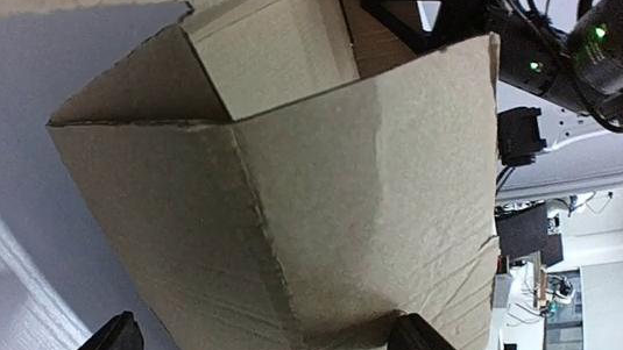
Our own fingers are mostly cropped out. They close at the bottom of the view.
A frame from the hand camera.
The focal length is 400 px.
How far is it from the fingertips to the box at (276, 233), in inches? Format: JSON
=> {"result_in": 1.7}
